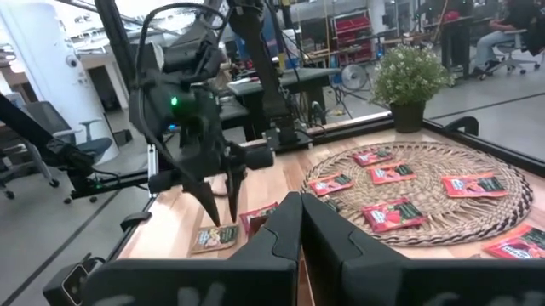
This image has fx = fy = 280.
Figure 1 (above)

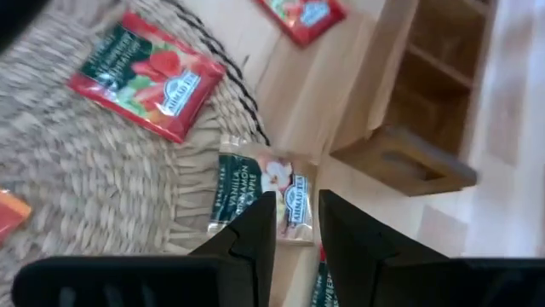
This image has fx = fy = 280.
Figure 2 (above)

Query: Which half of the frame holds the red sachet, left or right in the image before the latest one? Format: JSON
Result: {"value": "right"}
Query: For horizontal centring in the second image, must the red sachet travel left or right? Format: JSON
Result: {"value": "right"}
